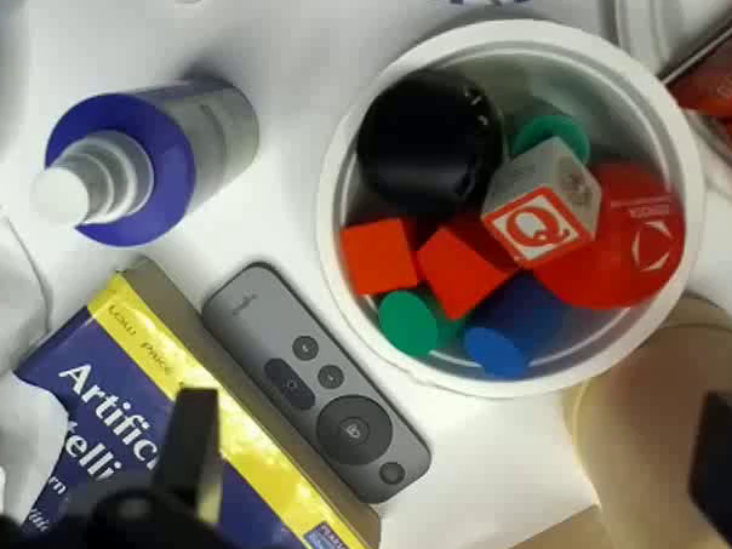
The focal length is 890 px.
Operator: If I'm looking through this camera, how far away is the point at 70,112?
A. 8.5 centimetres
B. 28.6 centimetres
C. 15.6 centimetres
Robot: B
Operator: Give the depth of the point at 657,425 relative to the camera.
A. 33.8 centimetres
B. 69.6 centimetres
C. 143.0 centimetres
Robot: A
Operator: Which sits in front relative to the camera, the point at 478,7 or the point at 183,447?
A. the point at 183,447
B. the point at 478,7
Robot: A
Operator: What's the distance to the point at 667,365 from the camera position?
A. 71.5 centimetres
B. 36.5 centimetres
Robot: B
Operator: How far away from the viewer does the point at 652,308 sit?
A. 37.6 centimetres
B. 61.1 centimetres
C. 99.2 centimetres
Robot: A
